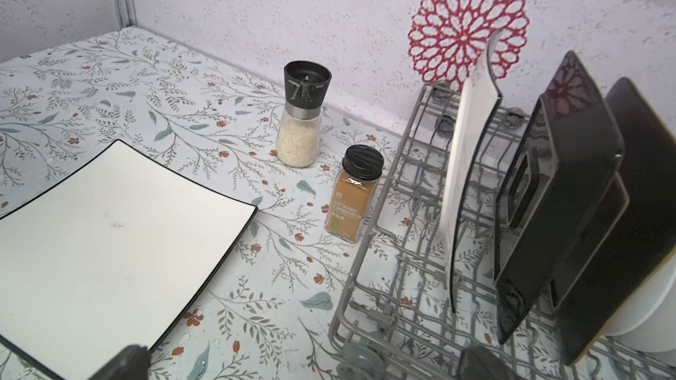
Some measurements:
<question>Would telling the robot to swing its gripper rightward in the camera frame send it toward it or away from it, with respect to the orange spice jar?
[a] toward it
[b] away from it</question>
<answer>[a] toward it</answer>
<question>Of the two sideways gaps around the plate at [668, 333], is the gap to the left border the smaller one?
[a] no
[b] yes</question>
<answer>[a] no</answer>
